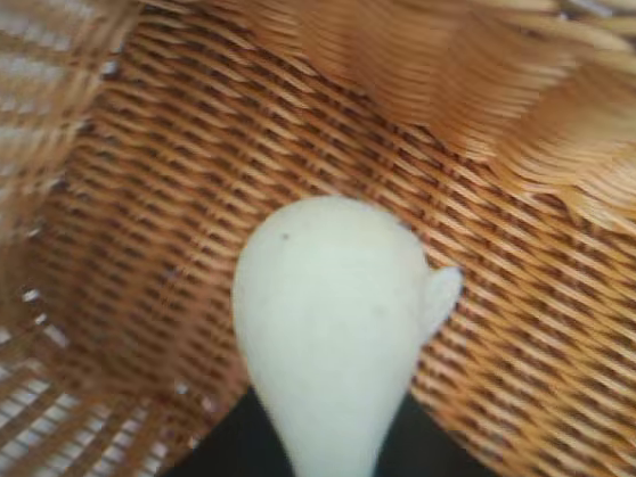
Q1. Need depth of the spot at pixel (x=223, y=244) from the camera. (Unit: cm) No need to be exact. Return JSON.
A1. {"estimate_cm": 19}

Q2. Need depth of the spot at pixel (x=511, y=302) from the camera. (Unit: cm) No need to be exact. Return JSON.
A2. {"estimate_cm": 18}

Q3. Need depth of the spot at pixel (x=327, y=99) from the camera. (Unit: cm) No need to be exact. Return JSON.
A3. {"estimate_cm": 18}

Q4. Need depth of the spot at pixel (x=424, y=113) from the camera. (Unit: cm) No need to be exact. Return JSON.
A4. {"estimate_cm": 16}

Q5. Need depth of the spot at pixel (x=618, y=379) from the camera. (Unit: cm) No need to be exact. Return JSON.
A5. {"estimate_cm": 18}

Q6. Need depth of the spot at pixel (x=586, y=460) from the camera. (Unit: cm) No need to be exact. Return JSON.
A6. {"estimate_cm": 18}

